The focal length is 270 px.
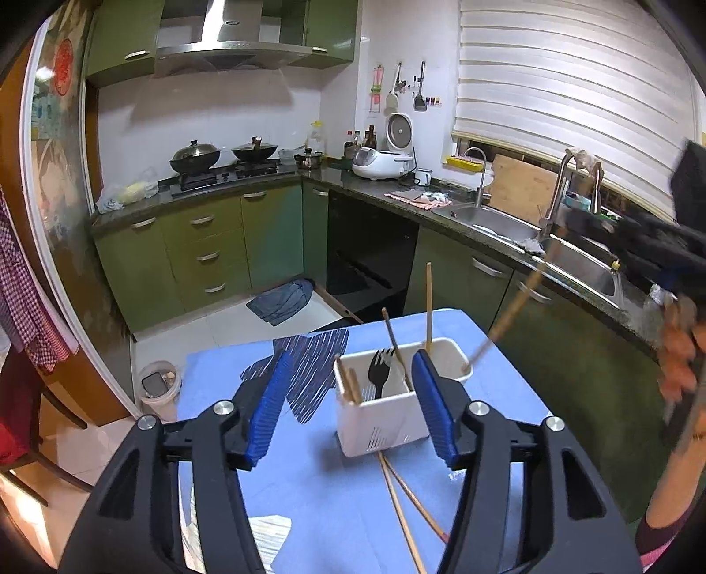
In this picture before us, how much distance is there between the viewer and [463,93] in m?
1.147

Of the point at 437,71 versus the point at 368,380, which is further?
the point at 437,71

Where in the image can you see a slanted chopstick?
(512, 309)

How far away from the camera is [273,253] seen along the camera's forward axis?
66.56 inches

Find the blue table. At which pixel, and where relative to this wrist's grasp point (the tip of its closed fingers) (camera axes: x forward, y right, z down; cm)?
[212, 375], offset (28.6, -24.3, 11.8)

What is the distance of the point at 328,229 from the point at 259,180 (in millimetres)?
491

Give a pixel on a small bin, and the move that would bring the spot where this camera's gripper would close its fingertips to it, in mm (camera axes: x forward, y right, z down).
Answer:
(157, 384), offset (809, -871, 396)

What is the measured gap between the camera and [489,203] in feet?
3.811

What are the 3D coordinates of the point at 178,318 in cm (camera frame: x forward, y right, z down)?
(145.4, -107.9, 18.4)

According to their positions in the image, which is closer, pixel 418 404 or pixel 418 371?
pixel 418 371

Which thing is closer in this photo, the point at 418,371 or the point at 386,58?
the point at 418,371

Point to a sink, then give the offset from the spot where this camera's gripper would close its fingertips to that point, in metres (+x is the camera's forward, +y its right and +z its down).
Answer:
(494,221), offset (0.861, 0.599, -0.316)

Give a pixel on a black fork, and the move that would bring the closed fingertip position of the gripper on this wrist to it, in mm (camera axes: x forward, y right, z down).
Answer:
[382, 371], offset (167, 36, 59)

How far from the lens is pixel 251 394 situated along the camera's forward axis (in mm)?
86

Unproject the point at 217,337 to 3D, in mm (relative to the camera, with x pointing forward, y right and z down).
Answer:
(1447, -783, 282)

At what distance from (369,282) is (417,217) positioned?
1.589ft

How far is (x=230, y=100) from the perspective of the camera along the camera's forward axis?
140.8 centimetres

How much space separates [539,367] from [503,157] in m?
1.008

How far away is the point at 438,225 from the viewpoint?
35.82 inches

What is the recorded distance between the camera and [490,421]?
0.220ft

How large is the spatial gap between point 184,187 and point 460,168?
1.541m

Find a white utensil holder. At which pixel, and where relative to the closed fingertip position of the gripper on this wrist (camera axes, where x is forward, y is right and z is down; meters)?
(380, 420), offset (0.127, 0.031, 0.101)

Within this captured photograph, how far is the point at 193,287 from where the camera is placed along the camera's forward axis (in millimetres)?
1427
